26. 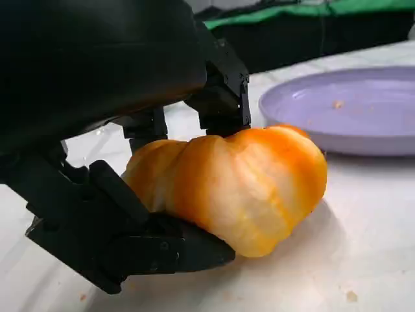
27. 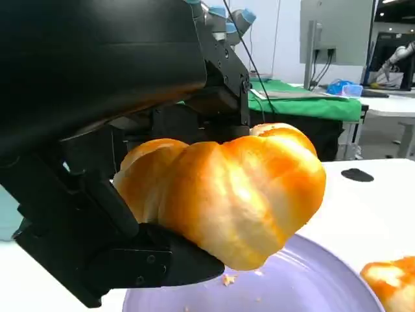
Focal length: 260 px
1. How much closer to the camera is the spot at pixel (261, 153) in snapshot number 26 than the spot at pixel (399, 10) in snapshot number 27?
144.2 inches.
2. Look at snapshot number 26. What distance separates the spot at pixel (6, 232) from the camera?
7.4 inches.
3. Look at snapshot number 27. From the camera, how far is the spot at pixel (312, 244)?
10.1 inches.
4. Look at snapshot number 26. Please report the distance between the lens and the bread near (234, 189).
3.9 inches.
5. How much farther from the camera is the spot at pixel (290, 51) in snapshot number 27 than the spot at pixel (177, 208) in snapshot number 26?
75.5 inches.
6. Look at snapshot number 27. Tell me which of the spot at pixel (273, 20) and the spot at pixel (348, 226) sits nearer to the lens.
The spot at pixel (348, 226).
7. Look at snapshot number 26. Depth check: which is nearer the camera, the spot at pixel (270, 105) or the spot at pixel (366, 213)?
The spot at pixel (366, 213).
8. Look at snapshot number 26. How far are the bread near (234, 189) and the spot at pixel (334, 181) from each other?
4.2 inches.
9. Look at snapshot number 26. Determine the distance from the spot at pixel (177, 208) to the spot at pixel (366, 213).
4.4 inches.
